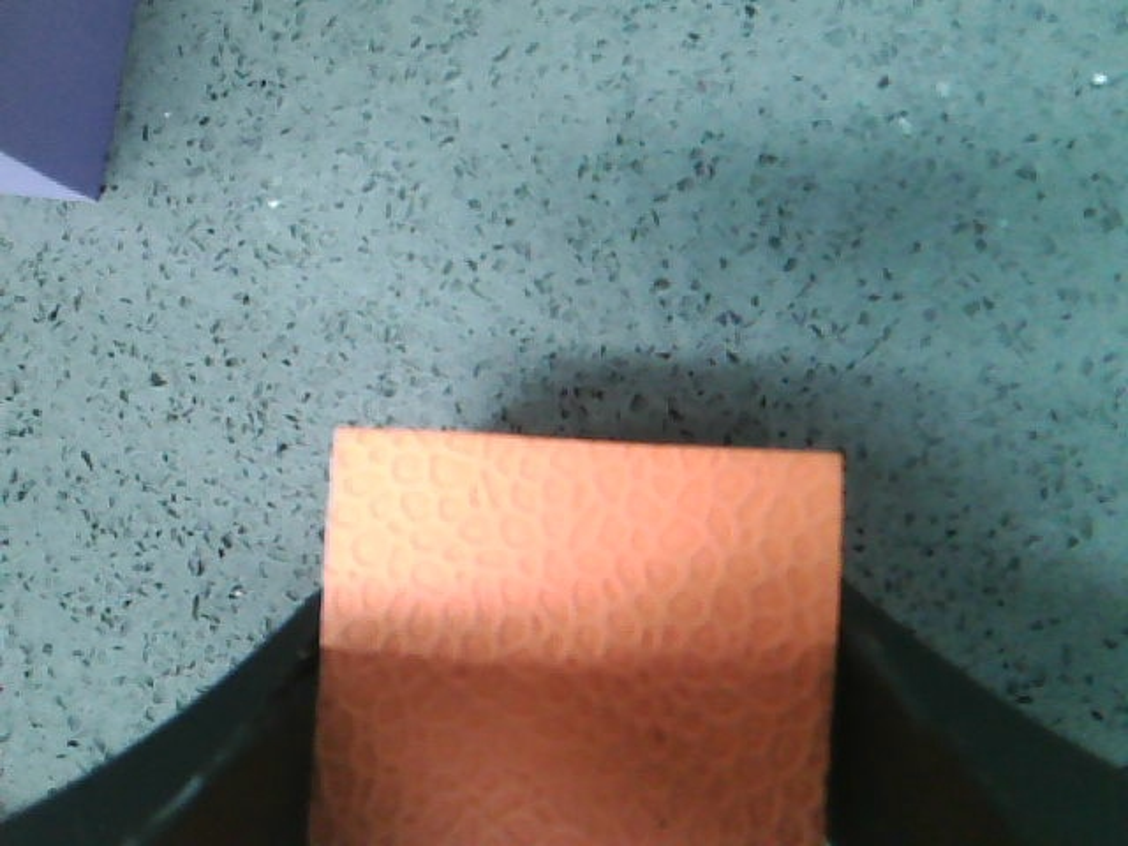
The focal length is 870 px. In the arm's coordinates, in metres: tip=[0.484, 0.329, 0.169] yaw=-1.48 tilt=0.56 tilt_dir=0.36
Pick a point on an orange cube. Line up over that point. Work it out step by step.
Orange cube: at (580, 644)
Going straight down, the gripper lands at: (580, 640)
Gap right in the picture ≈ 0.004 m
Gap up in the picture ≈ 0.003 m
Picture right, in the arm's axes = (cos(yaw), sin(yaw)) = (cos(-1.48), sin(-1.48)) = (0.091, -0.996)
Picture up, in the arm's axes = (-sin(yaw), cos(yaw)) = (0.996, 0.091)
Move = gap right × picture right + gap up × picture up = 0.004 × (0.091, -0.996) + 0.003 × (0.996, 0.091) = (0.003, -0.004) m
New position = tip + move = (0.484, 0.329) + (0.003, -0.004) = (0.487, 0.325) m
Length of the move = √(0.003² + (-0.004)²) = 0.005 m
Lined up before moving (within 0.02 m)? 0.005 < 0.02, so yes
